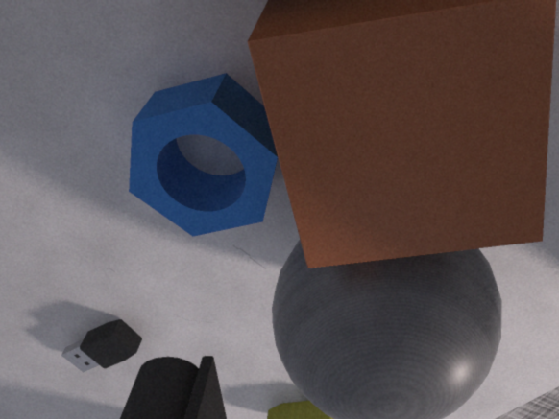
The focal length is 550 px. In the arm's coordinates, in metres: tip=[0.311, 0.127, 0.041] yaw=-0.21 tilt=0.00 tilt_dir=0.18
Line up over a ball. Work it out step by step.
Ball: at (388, 336)
Spot straight below the gripper: (386, 159)
Offset right in the image ~ -0.002 m
Offset up in the image ~ -0.015 m
Image right, in the arm's axes = (cos(yaw), sin(yaw)) = (cos(-0.21), sin(-0.21)) = (0.978, -0.208)
Image up, in the arm's axes = (-sin(yaw), cos(yaw)) = (0.208, 0.978)
Move = offset right * image right + offset up * image up = -0.002 * (0.978, -0.208) + (-0.015) * (0.208, 0.978) = (-0.005, -0.014) m
New position = tip + move = (0.311, 0.127) + (-0.005, -0.014) = (0.306, 0.113) m
Length of the move = sqrt((-0.005)**2 + (-0.014)**2) = 0.015 m
Lined up before moving (within 0.02 m)? 0.015 < 0.02, so yes
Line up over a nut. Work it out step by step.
Nut: at (193, 186)
Spot straight below the gripper: (386, 159)
Offset right in the image ~ -0.058 m
Offset up in the image ~ -0.004 m
Image right, in the arm's axes = (cos(yaw), sin(yaw)) = (cos(-0.21), sin(-0.21)) = (0.978, -0.208)
Image up, in the arm's axes = (-sin(yaw), cos(yaw)) = (0.208, 0.978)
Move = offset right * image right + offset up * image up = -0.058 * (0.978, -0.208) + (-0.004) * (0.208, 0.978) = (-0.058, 0.008) m
New position = tip + move = (0.311, 0.127) + (-0.058, 0.008) = (0.253, 0.135) m
Length of the move = sqrt((-0.058)**2 + 0.008**2) = 0.059 m
Lined up before moving (within 0.02 m)? 0.059 >= 0.02, so no
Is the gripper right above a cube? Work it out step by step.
Cube: at (408, 122)
Spot straight below the gripper: (386, 159)
Offset right in the image ~ 0.000 m
Offset up in the image ~ 0.037 m
Image right, in the arm's axes = (cos(yaw), sin(yaw)) = (cos(-0.21), sin(-0.21)) = (0.978, -0.208)
Image up, in the arm's axes = (-sin(yaw), cos(yaw)) = (0.208, 0.978)
Move = offset right * image right + offset up * image up = 0.000 * (0.978, -0.208) + 0.037 * (0.208, 0.978) = (0.008, 0.036) m
New position = tip + move = (0.311, 0.127) + (0.008, 0.036) = (0.319, 0.163) m
Length of the move = sqrt(0.008**2 + 0.036**2) = 0.037 m
Lined up (within 0.02 m)? 0.037 >= 0.02, so no
